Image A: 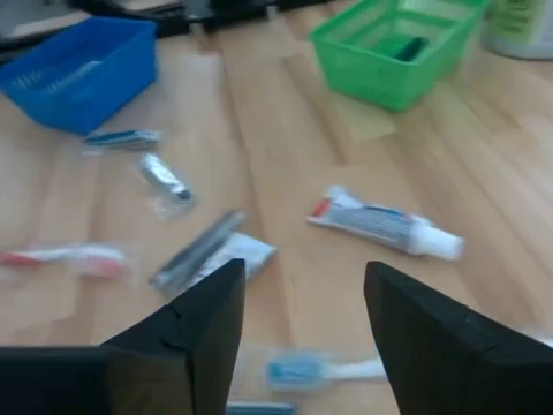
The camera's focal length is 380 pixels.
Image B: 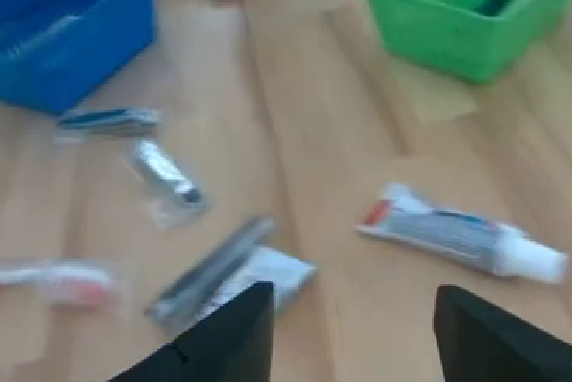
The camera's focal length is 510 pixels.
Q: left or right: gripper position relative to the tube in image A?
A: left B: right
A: A
